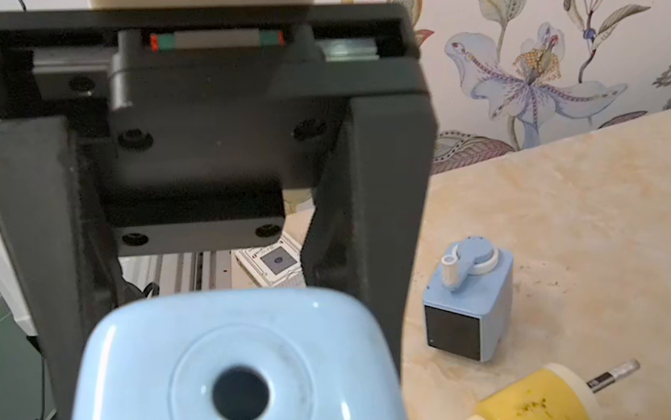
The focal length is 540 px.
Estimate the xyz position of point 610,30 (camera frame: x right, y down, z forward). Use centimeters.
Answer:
(31.6, -19.4, 73.0)

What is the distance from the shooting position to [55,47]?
0.348 feet

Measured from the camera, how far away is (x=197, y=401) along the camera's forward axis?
0.073 meters

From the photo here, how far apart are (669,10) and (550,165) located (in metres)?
0.219

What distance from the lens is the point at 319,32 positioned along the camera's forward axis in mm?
120

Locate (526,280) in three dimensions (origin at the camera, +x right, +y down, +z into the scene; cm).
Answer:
(17.4, 6.5, 54.7)

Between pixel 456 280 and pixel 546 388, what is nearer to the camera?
pixel 546 388

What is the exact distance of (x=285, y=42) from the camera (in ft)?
0.384

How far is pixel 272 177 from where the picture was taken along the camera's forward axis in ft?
0.451

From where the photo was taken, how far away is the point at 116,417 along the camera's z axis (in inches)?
2.74

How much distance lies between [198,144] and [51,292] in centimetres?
4.3

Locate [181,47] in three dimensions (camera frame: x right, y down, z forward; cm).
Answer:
(-3.2, -3.0, 10.9)

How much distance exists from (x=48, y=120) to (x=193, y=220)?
49 millimetres

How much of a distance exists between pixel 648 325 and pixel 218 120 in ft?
1.553

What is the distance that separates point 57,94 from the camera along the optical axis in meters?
0.107

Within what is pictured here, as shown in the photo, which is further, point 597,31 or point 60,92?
point 597,31

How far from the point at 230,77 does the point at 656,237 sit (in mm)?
554

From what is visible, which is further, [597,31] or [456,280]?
[597,31]

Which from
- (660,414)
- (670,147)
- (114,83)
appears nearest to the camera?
(114,83)

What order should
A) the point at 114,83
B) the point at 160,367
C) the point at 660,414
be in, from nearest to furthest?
1. the point at 160,367
2. the point at 114,83
3. the point at 660,414

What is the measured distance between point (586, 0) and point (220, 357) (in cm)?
74.1

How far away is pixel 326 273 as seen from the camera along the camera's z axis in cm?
13.1

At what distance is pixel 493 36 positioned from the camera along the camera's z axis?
0.716 m
